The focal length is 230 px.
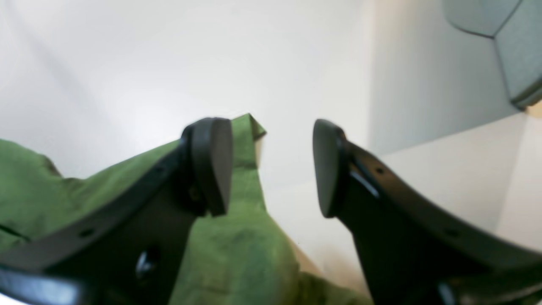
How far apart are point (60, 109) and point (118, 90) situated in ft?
0.199

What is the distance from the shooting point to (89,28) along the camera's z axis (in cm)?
28.5

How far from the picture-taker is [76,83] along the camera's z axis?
0.834 ft

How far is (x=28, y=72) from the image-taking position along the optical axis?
26.0 centimetres

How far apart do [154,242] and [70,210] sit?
0.195 m

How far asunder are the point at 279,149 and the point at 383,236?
164 millimetres

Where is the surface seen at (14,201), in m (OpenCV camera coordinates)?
(-0.231, 0.044, 0.204)

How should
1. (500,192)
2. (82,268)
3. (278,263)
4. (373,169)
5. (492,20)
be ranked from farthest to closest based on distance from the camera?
(492,20) → (500,192) → (278,263) → (373,169) → (82,268)

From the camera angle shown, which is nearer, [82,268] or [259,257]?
[82,268]

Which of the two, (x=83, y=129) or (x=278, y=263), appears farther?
(x=83, y=129)

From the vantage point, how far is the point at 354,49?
0.906 ft

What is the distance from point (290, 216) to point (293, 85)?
14.1 cm

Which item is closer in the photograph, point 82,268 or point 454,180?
point 82,268

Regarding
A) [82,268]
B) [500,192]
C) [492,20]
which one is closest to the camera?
[82,268]

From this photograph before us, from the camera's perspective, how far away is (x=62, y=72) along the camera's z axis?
0.260 meters

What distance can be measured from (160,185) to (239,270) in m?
0.130

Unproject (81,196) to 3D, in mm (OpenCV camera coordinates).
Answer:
(-168, 39, 204)

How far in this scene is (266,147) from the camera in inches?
8.96

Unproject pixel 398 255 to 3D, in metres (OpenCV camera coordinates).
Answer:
(0.034, 0.028, 0.062)

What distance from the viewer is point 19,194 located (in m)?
0.206

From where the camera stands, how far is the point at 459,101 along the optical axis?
25.1cm

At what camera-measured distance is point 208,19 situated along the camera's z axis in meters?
0.292

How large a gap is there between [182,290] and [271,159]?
128mm
